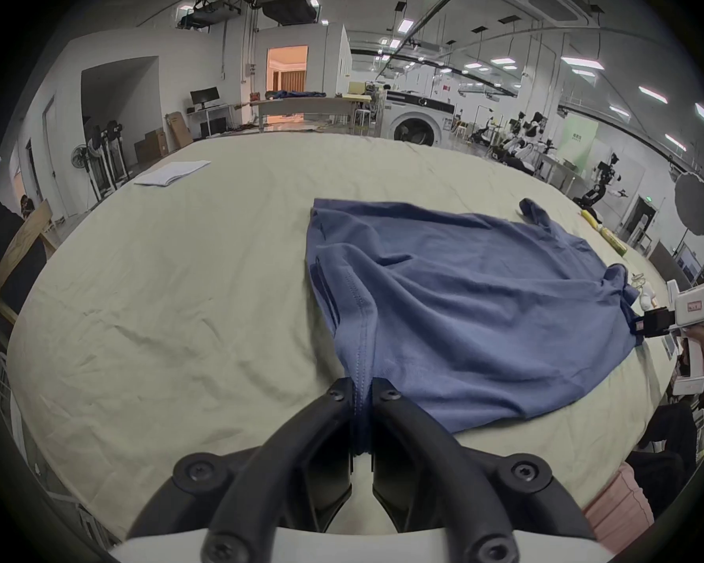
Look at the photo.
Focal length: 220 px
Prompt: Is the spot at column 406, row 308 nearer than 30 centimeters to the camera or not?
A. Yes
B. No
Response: A. Yes

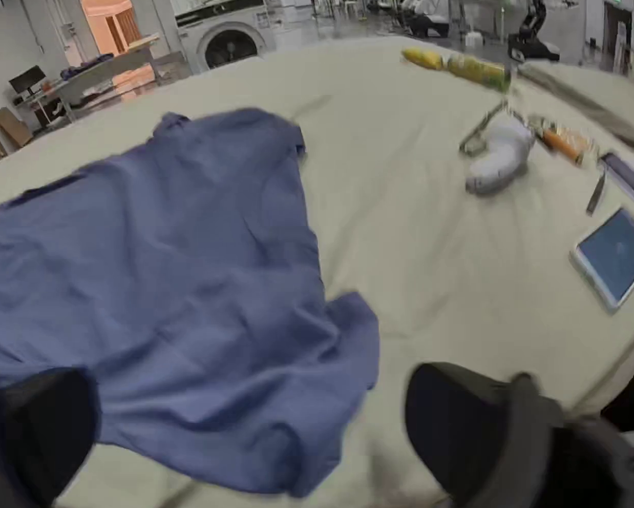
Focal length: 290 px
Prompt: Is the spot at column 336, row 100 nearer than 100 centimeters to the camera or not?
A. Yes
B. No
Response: A. Yes

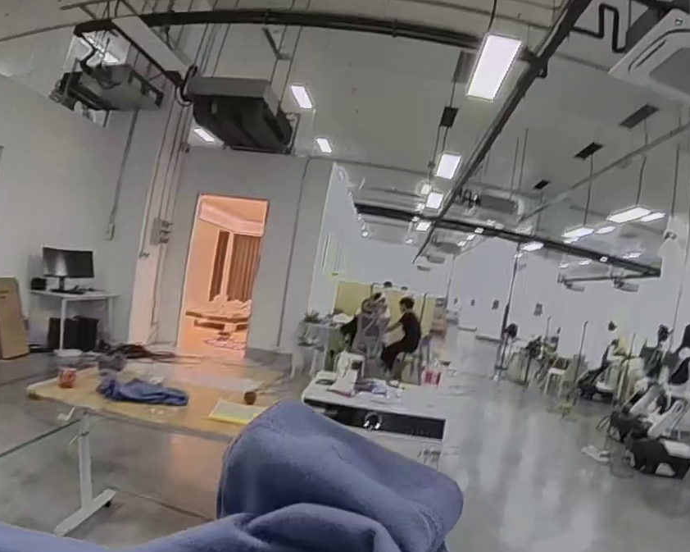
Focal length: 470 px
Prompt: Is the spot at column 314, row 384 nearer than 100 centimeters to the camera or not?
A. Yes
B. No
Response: B. No

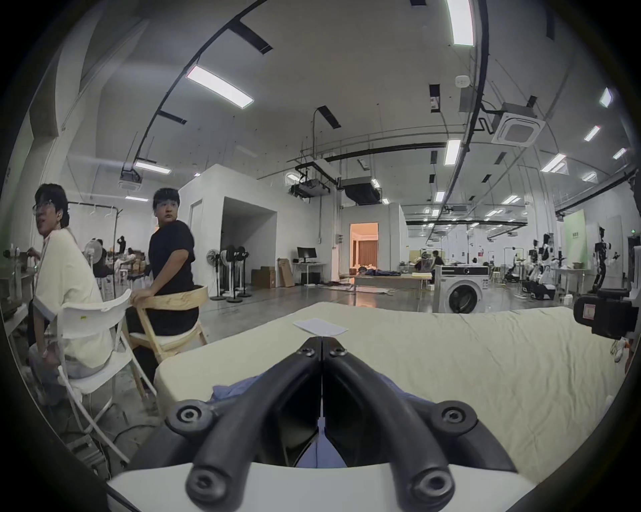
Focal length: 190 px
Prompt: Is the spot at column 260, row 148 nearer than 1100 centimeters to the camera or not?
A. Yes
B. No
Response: A. Yes

